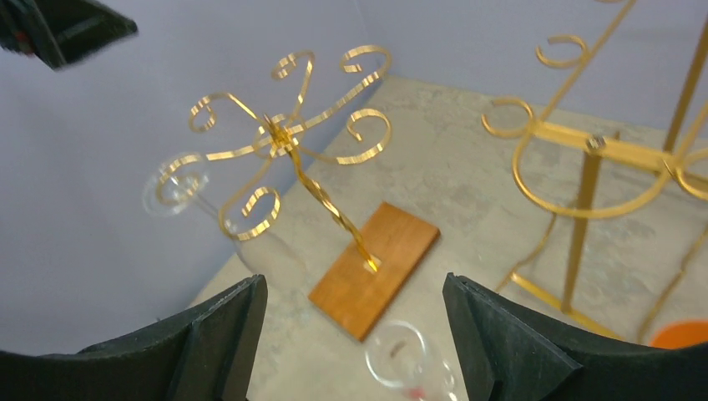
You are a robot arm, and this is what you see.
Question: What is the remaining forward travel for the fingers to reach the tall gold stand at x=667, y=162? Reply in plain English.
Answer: For the fingertips to be even with the tall gold stand at x=667, y=162, the arm must advance 6.6 cm.

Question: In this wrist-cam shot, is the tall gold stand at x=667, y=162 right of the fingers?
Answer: Yes

